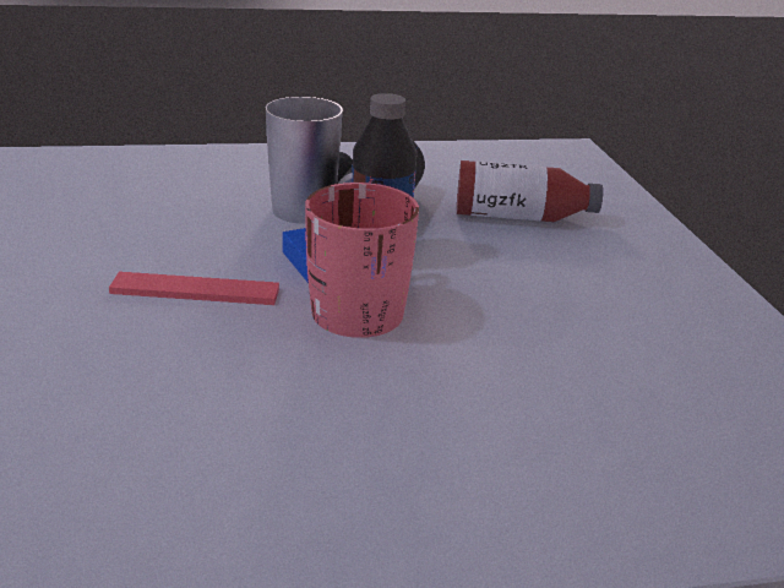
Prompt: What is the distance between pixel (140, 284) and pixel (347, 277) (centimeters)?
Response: 19.3cm

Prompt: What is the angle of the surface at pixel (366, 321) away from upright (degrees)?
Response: 6 deg

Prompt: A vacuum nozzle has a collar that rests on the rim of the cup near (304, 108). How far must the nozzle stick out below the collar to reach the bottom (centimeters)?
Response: 10.6cm

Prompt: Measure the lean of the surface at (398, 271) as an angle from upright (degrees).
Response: 3 deg

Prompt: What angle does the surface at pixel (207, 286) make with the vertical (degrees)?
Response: 90 deg

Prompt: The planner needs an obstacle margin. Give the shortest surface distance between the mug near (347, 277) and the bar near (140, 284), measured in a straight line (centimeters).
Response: 3.1cm

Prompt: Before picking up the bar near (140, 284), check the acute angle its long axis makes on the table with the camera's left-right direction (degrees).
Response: 2 deg

